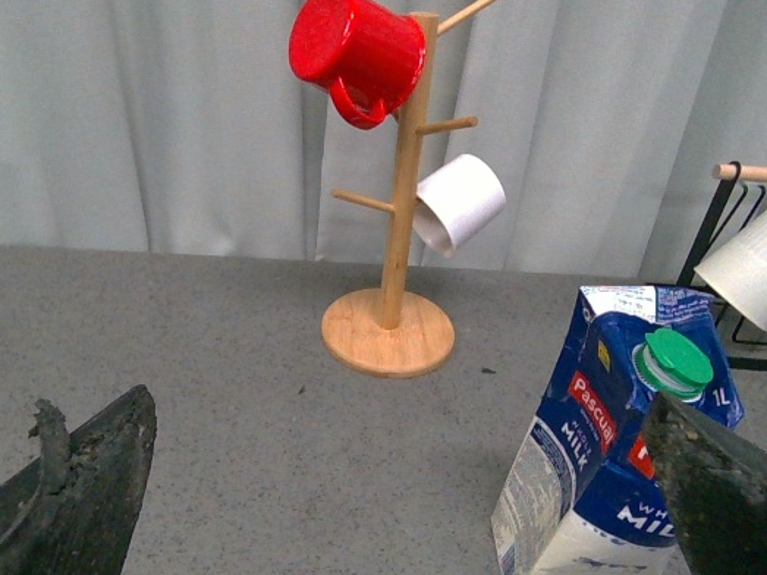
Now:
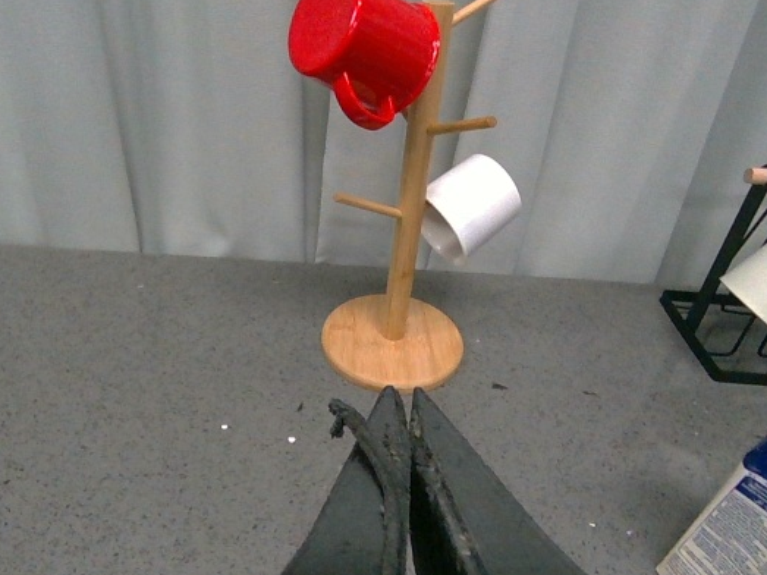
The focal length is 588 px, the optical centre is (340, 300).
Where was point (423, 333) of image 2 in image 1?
[416, 323]
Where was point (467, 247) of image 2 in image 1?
[455, 240]
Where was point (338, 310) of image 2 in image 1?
[336, 302]
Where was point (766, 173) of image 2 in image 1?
[732, 169]
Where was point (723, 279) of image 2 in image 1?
[697, 269]
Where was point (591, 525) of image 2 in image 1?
hidden
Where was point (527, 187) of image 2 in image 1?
[515, 185]
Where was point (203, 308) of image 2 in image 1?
[209, 302]
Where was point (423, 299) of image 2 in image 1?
[417, 293]
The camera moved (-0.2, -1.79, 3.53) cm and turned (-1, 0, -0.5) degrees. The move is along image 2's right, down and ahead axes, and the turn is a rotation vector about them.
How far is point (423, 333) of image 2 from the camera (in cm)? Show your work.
In image 1: (416, 323)
Lens distortion: small
With the camera's turn undone = (416, 323) rotated by (1, 0, 0.5) degrees = (416, 313)
Parallax in y = 313 - 333 = -20 px
Pixels from centre = 313 - 300 = 13 px
Depth = (focal length * move down - pixels from centre * move ahead) / parallax = (588 * (-1.79) - 13 * 3.53) / (-20) = (-1052.52 - 45.89) / (-20) = -1098.41 / (-20) = 54.9 cm
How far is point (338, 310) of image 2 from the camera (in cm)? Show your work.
In image 1: (336, 302)
Lens distortion: small
With the camera's turn undone = (336, 302) rotated by (1, 0, 0.5) degrees = (336, 292)
Parallax in y = 292 - 310 = -18 px
Pixels from centre = 292 - 300 = -8 px
Depth = (focal length * move down - pixels from centre * move ahead) / parallax = (588 * (-1.79) - (-8) * 3.53) / (-18) = (-1052.52 - (-28.24)) / (-18) = -1024.28 / (-18) = 56.9 cm
